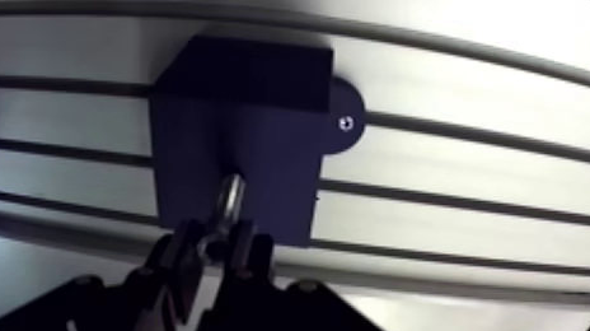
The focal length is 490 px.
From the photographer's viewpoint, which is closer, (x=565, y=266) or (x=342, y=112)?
(x=342, y=112)

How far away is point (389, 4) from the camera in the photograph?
23.1cm

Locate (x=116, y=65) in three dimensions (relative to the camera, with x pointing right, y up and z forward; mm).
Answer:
(-102, 58, 262)

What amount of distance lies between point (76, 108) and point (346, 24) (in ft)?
0.555

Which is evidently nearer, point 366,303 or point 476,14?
point 476,14

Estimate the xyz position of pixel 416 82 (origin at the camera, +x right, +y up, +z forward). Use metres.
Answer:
(0.065, 0.045, 0.254)

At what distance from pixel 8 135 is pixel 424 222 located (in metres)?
0.288

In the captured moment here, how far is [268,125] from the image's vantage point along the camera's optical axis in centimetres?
19.6

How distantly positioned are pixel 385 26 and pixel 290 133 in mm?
91

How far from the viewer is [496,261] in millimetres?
332

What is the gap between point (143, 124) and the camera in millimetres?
283

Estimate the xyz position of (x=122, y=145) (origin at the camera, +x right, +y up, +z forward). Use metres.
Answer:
(-0.108, 0.013, 0.292)

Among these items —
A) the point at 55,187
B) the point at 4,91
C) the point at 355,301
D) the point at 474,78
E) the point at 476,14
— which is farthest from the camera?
the point at 355,301

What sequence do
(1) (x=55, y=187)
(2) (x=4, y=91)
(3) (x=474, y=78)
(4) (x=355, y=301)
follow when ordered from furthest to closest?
(4) (x=355, y=301) > (1) (x=55, y=187) > (2) (x=4, y=91) > (3) (x=474, y=78)

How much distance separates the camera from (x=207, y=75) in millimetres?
209

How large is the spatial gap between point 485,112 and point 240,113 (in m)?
0.144

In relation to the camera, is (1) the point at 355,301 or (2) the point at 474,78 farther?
(1) the point at 355,301

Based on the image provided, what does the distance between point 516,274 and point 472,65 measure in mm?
175

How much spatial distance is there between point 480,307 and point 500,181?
112mm

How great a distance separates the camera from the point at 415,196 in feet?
0.991

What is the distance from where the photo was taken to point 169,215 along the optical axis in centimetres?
22.7

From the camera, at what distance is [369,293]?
0.337 metres

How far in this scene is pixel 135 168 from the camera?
302 mm
